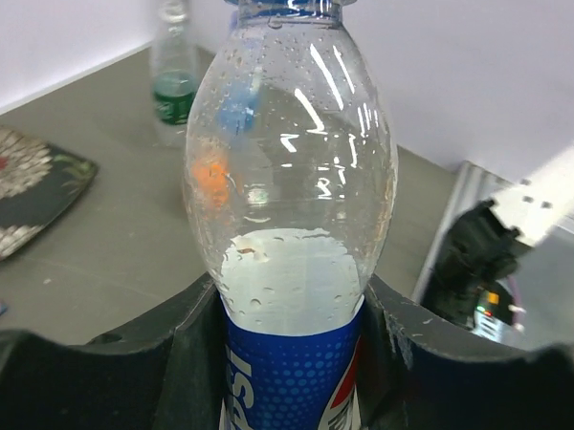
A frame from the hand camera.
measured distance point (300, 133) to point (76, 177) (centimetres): 54.3
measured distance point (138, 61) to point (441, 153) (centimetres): 65.4
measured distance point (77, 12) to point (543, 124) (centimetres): 85.4
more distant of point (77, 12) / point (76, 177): point (77, 12)
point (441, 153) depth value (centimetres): 76.0
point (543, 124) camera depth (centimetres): 64.7
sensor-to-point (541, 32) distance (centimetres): 57.1
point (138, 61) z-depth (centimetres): 77.6
